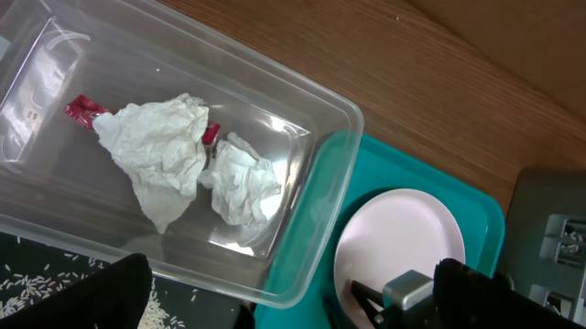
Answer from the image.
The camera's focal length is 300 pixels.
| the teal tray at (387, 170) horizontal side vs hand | right |
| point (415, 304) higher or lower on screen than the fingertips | lower |
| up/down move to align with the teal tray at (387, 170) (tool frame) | 0.106 m down |
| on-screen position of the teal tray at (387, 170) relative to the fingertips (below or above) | above |
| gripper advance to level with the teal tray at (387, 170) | 0.276 m |
